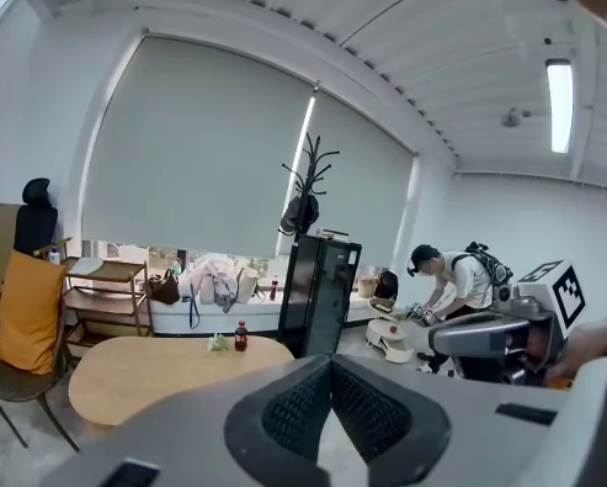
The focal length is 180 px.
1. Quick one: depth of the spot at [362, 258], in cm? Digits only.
224.8
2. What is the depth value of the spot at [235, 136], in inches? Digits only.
57.9
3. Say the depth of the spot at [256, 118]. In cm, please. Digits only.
150.7
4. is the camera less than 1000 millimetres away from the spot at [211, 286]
Nope.
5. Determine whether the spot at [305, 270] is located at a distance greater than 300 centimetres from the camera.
Nope.
